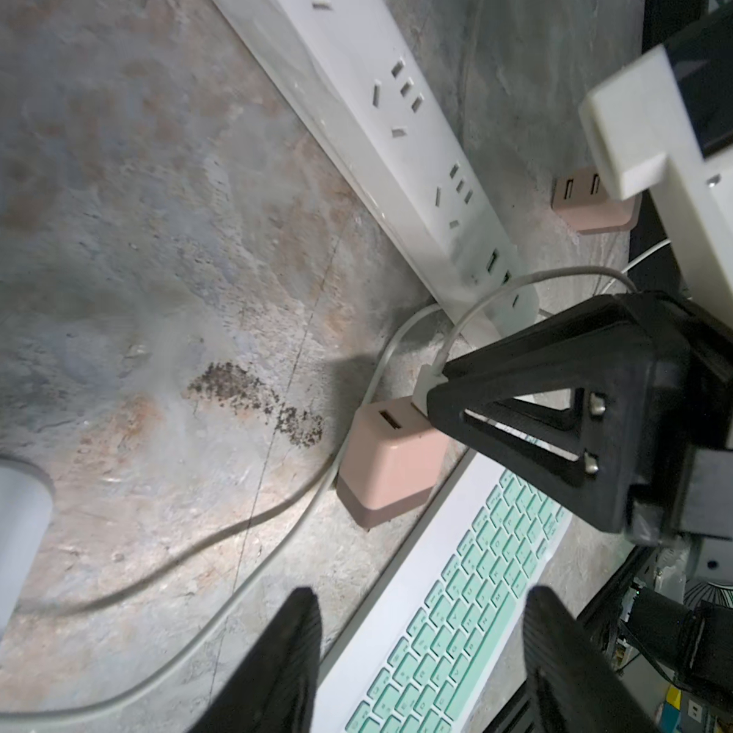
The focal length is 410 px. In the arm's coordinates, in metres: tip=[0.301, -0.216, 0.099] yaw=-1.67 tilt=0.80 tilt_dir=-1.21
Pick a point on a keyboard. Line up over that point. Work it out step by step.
Keyboard: pixel (409, 663)
Where the gripper would land: (262, 484)
Gap right in the picture ~ 0.078 m
Gap up in the picture ~ -0.123 m
Picture right, in the arm's axes = (cos(yaw), sin(yaw)) = (cos(-1.67), sin(-1.67)) = (-0.099, -0.995)
Picture up, in the arm's axes = (-sin(yaw), cos(yaw)) = (0.995, -0.099)
Move = gap right * picture right + gap up * picture up = 0.078 * (-0.099, -0.995) + (-0.123) * (0.995, -0.099) = (-0.130, -0.065) m
Target = tip + move = (0.301, -0.216) + (-0.130, -0.065) = (0.171, -0.281) m
Distance to move = sqrt((-0.130)**2 + (-0.065)**2) = 0.145 m
Already lined up (within 0.02 m)? 0.145 >= 0.02, so no
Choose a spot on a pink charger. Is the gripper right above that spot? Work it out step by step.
Pink charger: pixel (397, 449)
Where the gripper would land: (262, 484)
Gap right in the picture ~ 0.041 m
Gap up in the picture ~ 0.012 m
Picture right, in the arm's axes = (cos(yaw), sin(yaw)) = (cos(-1.67), sin(-1.67)) = (-0.099, -0.995)
Picture up, in the arm's axes = (-sin(yaw), cos(yaw)) = (0.995, -0.099)
Move = gap right * picture right + gap up * picture up = 0.041 * (-0.099, -0.995) + 0.012 * (0.995, -0.099) = (0.008, -0.042) m
Target = tip + move = (0.301, -0.216) + (0.008, -0.042) = (0.309, -0.258) m
Distance to move = sqrt(0.008**2 + (-0.042)**2) = 0.043 m
Lined up (within 0.02 m)? 0.043 >= 0.02, so no
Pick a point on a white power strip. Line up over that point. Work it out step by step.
White power strip: pixel (331, 52)
Where the gripper would land: (262, 484)
Gap right in the picture ~ 0.017 m
Gap up in the picture ~ 0.138 m
Picture right, in the arm's axes = (cos(yaw), sin(yaw)) = (cos(-1.67), sin(-1.67)) = (-0.099, -0.995)
Picture up, in the arm's axes = (-sin(yaw), cos(yaw)) = (0.995, -0.099)
Move = gap right * picture right + gap up * picture up = 0.017 * (-0.099, -0.995) + 0.138 * (0.995, -0.099) = (0.136, -0.031) m
Target = tip + move = (0.301, -0.216) + (0.136, -0.031) = (0.437, -0.247) m
Distance to move = sqrt(0.136**2 + (-0.031)**2) = 0.139 m
Already lined up (within 0.02 m)? 0.139 >= 0.02, so no
